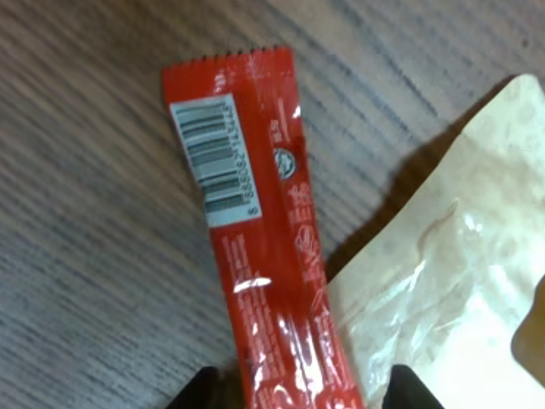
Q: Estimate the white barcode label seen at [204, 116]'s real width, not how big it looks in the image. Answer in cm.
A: 1.4 centimetres.
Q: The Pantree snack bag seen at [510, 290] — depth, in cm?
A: 14.4 centimetres.
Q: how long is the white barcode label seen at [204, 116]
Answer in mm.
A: 30 millimetres.
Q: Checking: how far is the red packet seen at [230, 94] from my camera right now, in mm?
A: 113 millimetres.
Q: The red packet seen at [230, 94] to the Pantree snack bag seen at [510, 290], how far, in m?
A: 0.100 metres.
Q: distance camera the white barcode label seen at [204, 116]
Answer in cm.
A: 11.4 centimetres.
